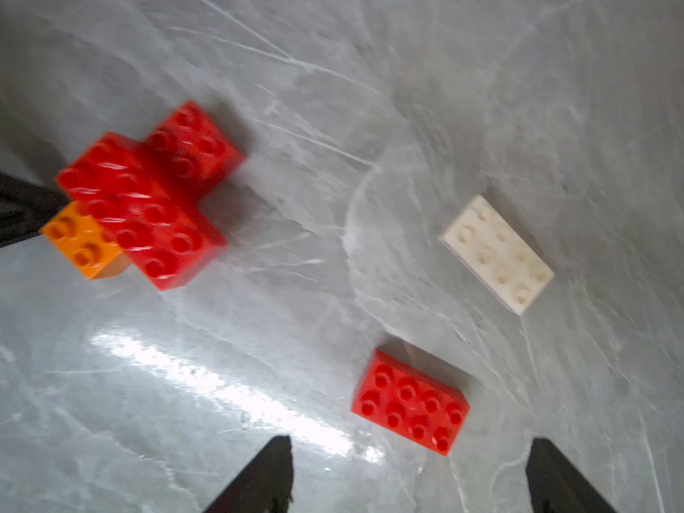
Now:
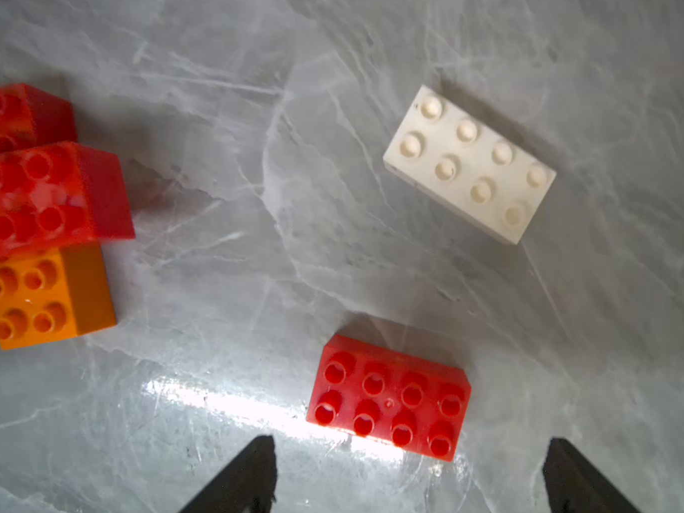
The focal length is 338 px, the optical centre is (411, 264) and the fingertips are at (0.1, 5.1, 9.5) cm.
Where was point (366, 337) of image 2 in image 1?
[397, 355]
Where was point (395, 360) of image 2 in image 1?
[421, 378]
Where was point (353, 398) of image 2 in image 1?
[388, 400]
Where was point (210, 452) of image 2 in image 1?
[261, 421]
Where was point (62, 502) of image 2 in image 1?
[128, 442]
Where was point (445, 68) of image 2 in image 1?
[492, 177]
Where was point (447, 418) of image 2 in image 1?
[451, 425]
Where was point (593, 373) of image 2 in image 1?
[548, 410]
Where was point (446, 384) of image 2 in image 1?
[454, 402]
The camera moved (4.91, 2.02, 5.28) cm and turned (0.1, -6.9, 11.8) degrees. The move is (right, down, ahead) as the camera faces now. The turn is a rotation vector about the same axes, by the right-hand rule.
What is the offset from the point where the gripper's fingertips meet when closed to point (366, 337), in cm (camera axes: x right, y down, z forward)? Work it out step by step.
Same point in image 1: (397, 355)
Lens distortion: small
Without the rotation = (397, 355) rotated by (-0.1, 6.9, -11.8) degrees = (457, 353)
Disparity in x = 457 - 366 = 91 px
Pixels from centre = 457 - 411 = 46 px
Depth = (focal length * move right - pixels from centre * move ahead) / disparity = (338 * 4.91 - 46 * 5.28) / 91 = (1659.58 - 242.88) / 91 = 1416.7 / 91 = 15.6 cm
Right of the camera ~ -2.1 cm
Down from the camera ~ 3.1 cm
Offset = (right, down, depth) - fingertips = (-2.1, 3.1, 15.6) - (0.1, 5.1, 9.5) = (-2.2, -2.0, 6.1) cm
Between the fingers? no
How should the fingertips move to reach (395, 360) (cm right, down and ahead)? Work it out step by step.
Same point in image 1: (421, 378)
Lens distortion: small
Without the rotation = (421, 378) rotated by (-0.1, 6.9, -11.8) degrees = (485, 372)
Disparity in x = 485 - 395 = 90 px
Pixels from centre = 485 - 411 = 74 px
Depth = (focal length * move right - pixels from centre * move ahead) / disparity = (338 * 4.91 - 74 * 5.28) / 90 = (1659.58 - 390.72) / 90 = 1268.86 / 90 = 14.1 cm
Right of the camera ~ -0.7 cm
Down from the camera ~ 3.7 cm
Offset = (right, down, depth) - fingertips = (-0.7, 3.7, 14.1) - (0.1, 5.1, 9.5) = (-0.8, -1.4, 4.6) cm
Between the fingers? no
